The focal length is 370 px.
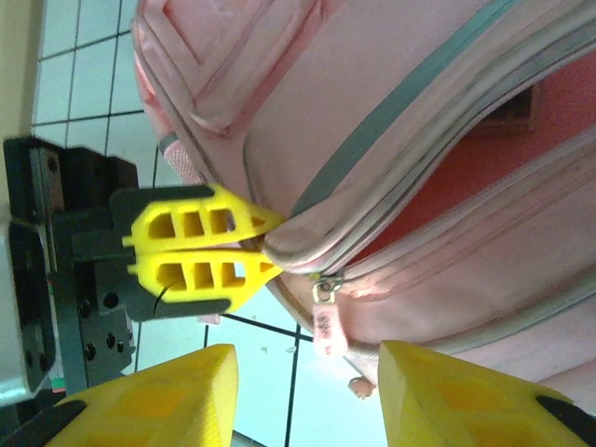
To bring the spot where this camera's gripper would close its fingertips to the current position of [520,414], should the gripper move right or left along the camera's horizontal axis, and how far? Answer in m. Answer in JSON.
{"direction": "right", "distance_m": 0.033}

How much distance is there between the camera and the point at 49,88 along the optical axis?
21.16 inches

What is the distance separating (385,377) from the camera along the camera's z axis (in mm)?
86

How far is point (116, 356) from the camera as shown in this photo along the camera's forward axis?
0.156 metres

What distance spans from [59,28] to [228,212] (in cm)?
56.7

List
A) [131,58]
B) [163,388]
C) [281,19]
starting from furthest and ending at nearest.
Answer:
[131,58] > [281,19] > [163,388]

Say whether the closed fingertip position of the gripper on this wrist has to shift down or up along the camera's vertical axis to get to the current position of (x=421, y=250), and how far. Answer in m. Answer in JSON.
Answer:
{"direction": "up", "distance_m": 0.026}

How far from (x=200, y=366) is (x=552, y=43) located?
0.385 ft

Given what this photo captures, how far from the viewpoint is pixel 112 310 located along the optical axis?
14.2 cm

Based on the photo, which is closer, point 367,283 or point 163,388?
point 163,388

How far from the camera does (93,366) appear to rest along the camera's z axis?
0.140m

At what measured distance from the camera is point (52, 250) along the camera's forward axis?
136 millimetres

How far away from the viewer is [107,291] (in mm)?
142

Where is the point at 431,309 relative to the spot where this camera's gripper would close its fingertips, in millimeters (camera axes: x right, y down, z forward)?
(48, -3, 45)

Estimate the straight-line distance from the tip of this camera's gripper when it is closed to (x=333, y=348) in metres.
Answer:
0.055

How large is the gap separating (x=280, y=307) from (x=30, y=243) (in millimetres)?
201

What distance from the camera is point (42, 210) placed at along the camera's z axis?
139 mm

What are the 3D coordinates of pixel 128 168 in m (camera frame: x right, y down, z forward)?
(-0.089, -0.031, 0.192)

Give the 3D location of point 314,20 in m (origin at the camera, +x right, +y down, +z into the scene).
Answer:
(0.009, -0.115, 0.204)

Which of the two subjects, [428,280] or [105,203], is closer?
[428,280]

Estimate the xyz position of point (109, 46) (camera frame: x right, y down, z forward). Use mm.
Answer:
(-238, -229, 460)

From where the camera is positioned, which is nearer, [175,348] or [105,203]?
[105,203]

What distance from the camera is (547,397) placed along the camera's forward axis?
62 mm

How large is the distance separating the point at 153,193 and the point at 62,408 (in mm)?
94

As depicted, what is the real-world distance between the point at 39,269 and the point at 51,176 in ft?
0.124

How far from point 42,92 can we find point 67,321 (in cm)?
56.5

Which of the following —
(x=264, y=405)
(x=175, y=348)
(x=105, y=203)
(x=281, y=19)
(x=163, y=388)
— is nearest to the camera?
(x=163, y=388)
